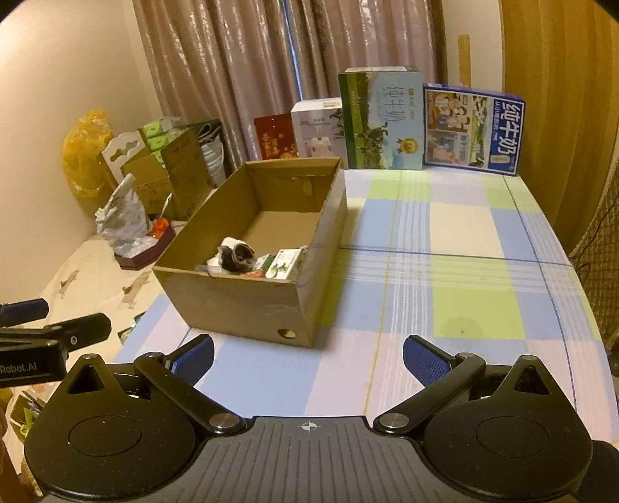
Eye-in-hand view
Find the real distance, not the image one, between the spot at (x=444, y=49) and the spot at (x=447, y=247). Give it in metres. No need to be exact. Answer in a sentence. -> A straight line from the spot at (x=444, y=49) to the spot at (x=447, y=247) would be 1.33 m long.
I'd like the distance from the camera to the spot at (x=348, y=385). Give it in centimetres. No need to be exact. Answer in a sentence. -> The z-distance from the camera to the spot at (x=348, y=385) is 34 cm.
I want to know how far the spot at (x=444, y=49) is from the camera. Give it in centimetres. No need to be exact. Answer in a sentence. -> Relative to the camera, the spot at (x=444, y=49) sits at a depth of 106 cm.
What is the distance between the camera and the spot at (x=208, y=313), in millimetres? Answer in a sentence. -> In this image, the depth of the spot at (x=208, y=313) is roughly 388 mm.
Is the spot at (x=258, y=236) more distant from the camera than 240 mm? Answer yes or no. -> Yes
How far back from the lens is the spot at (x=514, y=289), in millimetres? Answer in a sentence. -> In camera coordinates, the spot at (x=514, y=289) has a depth of 391 mm.
